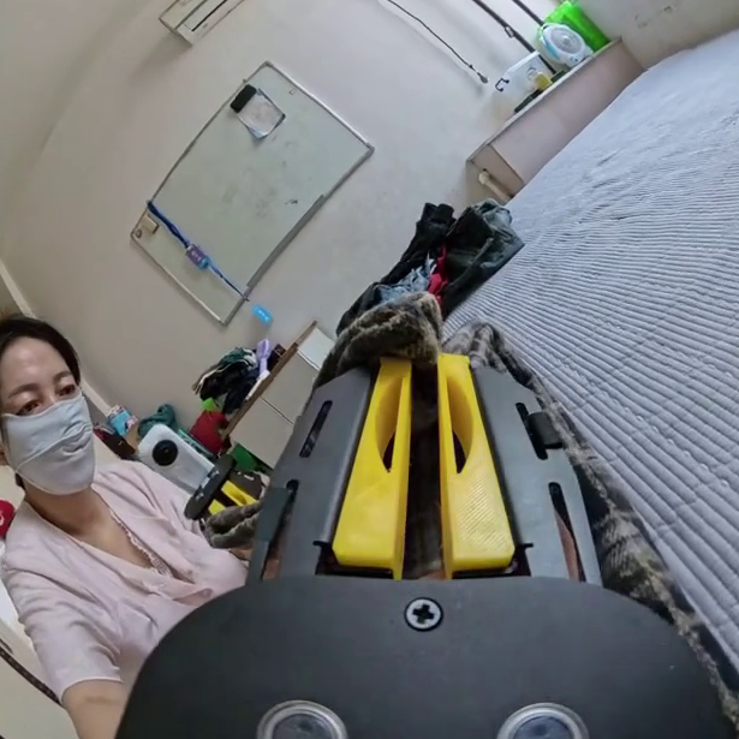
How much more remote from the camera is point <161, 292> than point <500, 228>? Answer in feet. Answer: 3
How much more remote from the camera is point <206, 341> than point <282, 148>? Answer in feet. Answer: 1
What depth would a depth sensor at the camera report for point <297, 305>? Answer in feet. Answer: 5
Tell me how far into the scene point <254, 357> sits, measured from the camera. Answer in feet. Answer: 5
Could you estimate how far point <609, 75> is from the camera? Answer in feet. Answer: 3
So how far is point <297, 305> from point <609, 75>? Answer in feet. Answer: 6
